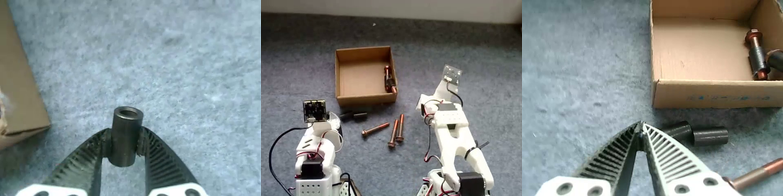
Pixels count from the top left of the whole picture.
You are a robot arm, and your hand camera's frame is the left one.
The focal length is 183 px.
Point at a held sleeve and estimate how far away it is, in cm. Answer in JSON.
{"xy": [124, 141], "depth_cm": 11.0}
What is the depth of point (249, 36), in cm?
13.9
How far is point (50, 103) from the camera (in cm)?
16.7
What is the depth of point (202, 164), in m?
0.142
